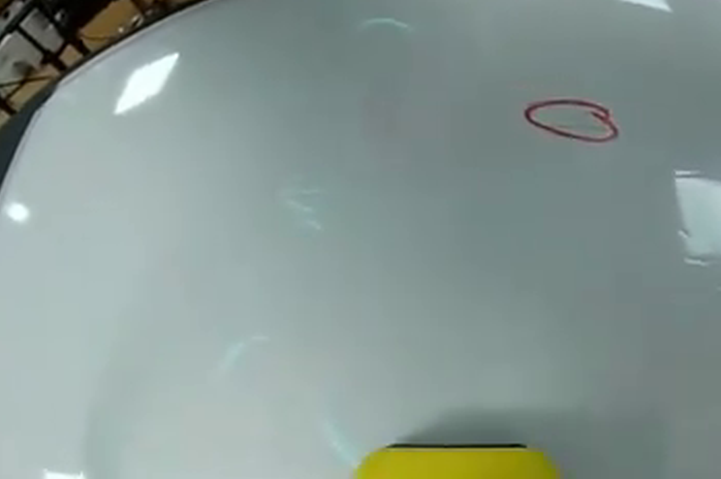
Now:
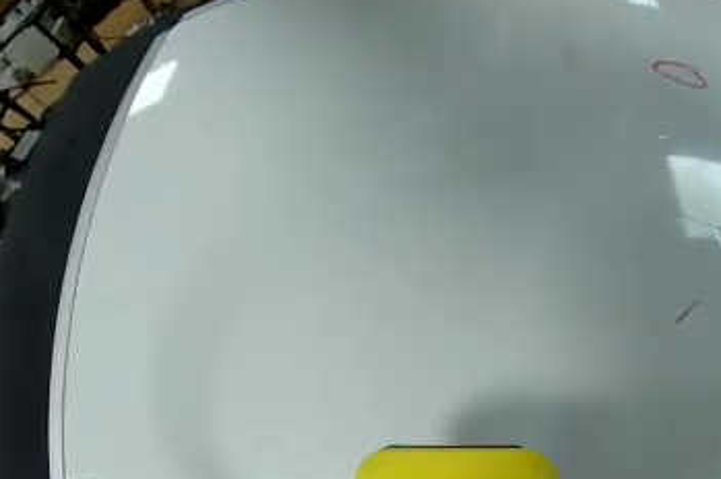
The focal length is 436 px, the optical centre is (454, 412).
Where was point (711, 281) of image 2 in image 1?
out of view
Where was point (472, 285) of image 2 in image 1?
out of view
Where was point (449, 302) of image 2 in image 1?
out of view
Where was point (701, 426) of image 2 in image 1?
out of view
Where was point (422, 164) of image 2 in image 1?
[164, 341]
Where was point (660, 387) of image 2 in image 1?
out of view
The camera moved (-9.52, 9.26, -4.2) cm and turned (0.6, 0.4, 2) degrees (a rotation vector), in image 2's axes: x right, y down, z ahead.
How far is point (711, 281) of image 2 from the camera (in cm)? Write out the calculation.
Same point in image 1: out of view, so can't triangulate
Depth ≈ 16.7 cm
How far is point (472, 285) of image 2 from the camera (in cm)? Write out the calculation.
Same point in image 1: out of view, so can't triangulate
Depth ≈ 17.1 cm
